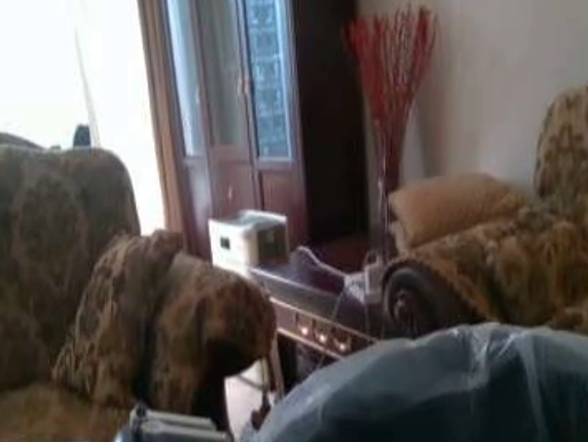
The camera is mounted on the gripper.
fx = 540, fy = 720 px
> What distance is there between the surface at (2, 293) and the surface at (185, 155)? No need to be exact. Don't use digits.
Two hundred twenty centimetres
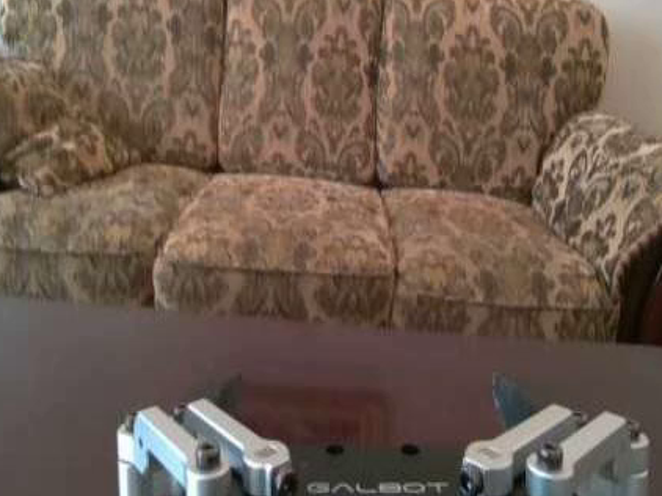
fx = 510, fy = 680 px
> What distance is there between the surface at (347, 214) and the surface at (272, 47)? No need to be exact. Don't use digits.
Fifty-seven centimetres
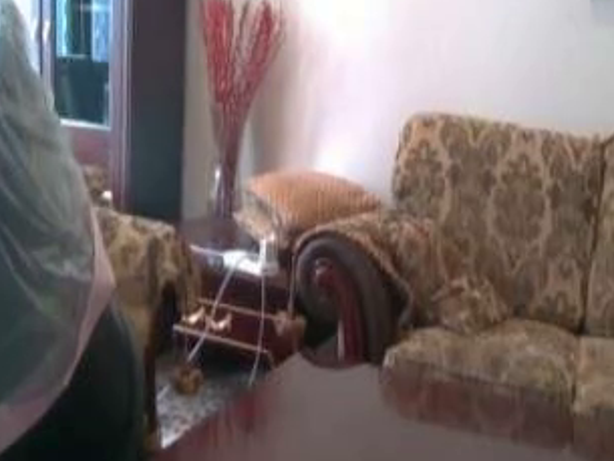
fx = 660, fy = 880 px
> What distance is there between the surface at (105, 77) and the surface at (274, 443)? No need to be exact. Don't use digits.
Two hundred twenty-six centimetres
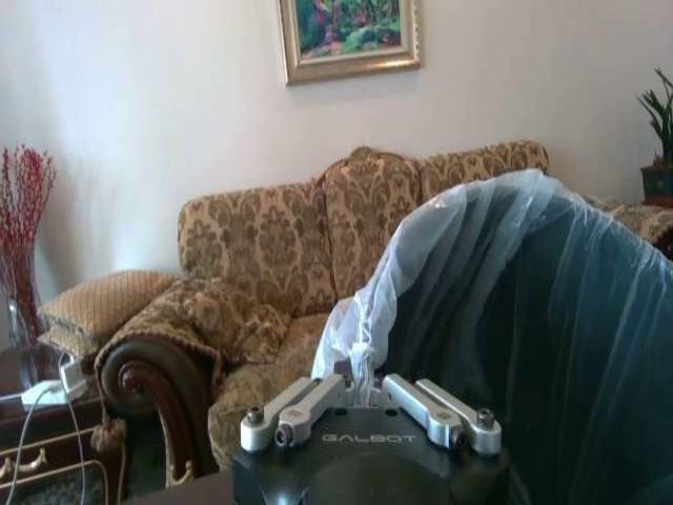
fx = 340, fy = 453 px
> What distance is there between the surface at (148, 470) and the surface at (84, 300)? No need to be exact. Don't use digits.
Sixty-five centimetres
